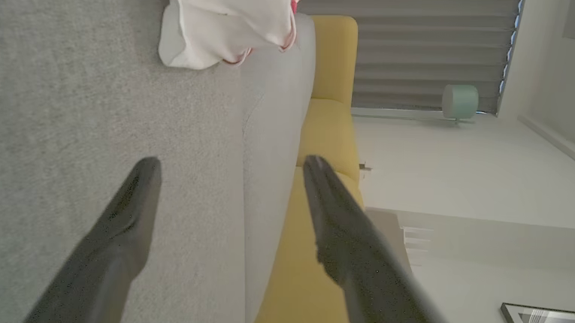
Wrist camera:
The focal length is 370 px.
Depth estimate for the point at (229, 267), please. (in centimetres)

34.9 centimetres

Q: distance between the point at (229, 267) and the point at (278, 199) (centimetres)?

57.8 centimetres

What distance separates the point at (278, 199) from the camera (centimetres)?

92.6 centimetres

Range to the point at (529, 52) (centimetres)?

352.6 centimetres

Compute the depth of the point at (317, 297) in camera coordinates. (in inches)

42.6 inches

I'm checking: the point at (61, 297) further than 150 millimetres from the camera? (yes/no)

No

